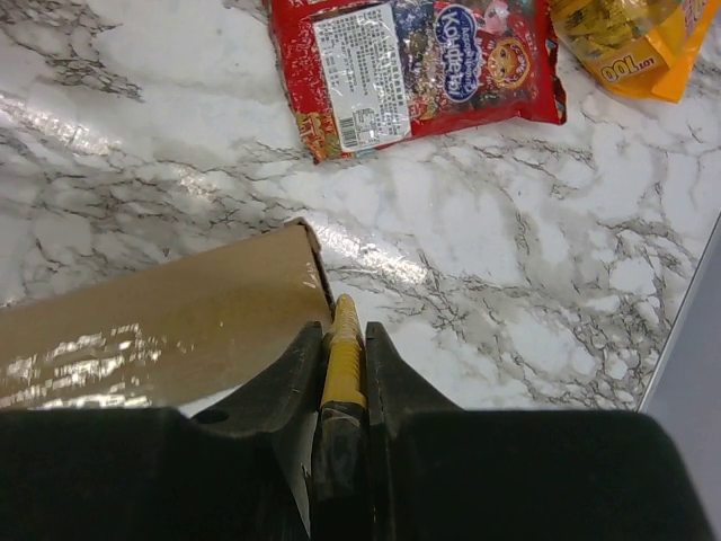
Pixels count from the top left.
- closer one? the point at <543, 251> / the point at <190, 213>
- The point at <190, 213>.
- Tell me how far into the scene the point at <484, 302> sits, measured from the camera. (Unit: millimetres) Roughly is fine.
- Approximately 420 millimeters.
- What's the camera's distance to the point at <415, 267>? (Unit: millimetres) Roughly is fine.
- Approximately 403 millimeters.
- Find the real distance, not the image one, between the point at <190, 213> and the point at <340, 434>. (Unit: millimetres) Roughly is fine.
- Approximately 317 millimeters.
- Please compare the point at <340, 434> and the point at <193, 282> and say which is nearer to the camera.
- The point at <340, 434>.
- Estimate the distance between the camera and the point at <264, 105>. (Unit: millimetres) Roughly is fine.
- Approximately 363 millimeters.
